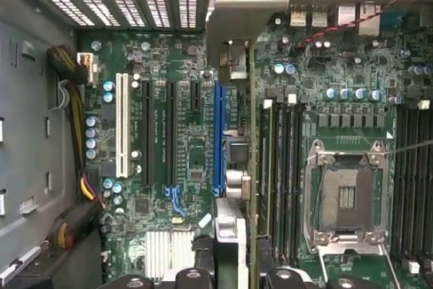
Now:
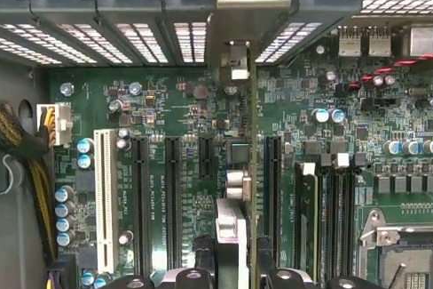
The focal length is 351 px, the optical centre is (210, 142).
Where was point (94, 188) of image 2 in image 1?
[115, 117]
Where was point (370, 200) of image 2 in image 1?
[314, 132]
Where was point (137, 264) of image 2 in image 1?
[144, 176]
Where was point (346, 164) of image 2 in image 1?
[294, 101]
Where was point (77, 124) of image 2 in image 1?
[102, 71]
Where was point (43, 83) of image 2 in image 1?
[77, 40]
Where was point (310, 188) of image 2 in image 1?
[268, 116]
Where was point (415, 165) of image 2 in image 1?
[347, 108]
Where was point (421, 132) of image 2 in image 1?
[351, 84]
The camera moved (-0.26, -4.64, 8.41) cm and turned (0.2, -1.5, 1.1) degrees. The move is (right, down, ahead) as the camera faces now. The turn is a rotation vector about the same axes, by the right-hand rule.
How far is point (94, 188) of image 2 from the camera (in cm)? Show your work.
In image 1: (115, 117)
Lens distortion: small
With the camera's turn undone = (115, 117) rotated by (-0.2, 1.5, -1.1) degrees = (124, 120)
Disparity in y = 120 - 188 = -68 px
Pixels from centre = 120 - 142 = -22 px
Depth = (focal length · move down - pixels from centre · move ahead) / disparity = (351 · (-4.64) - (-22) · 8.41) / (-68) = (-1628.64 - (-185.02)) / (-68) = -1443.62 / (-68) = 21.2 cm
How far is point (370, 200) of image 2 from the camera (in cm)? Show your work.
In image 1: (314, 132)
Lens distortion: small
With the camera's turn undone = (314, 132) rotated by (-0.2, 1.5, -1.1) degrees = (324, 131)
Disparity in y = 131 - 200 = -69 px
Pixels from centre = 131 - 142 = -11 px
Depth = (focal length · move down - pixels from centre · move ahead) / disparity = (351 · (-4.64) - (-11) · 8.41) / (-69) = (-1628.64 - (-92.51)) / (-69) = -1536.13 / (-69) = 22.3 cm
